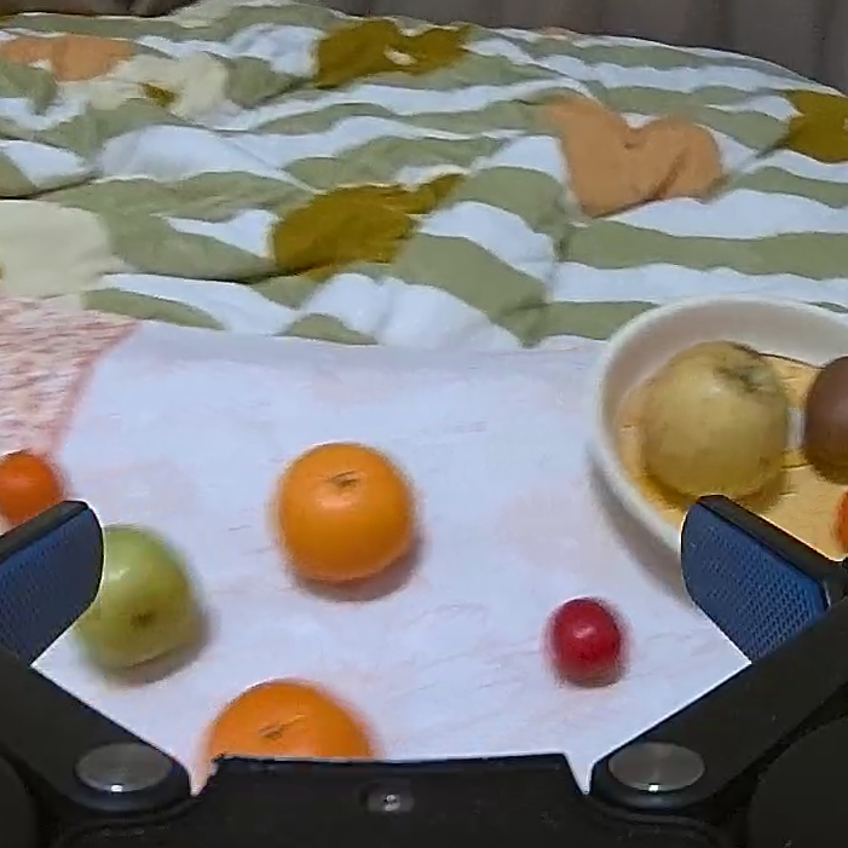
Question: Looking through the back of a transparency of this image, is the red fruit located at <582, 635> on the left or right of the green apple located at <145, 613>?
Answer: left

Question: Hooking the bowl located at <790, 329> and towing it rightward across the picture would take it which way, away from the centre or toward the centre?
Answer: away from the centre

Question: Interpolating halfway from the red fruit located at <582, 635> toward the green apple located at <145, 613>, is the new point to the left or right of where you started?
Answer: left

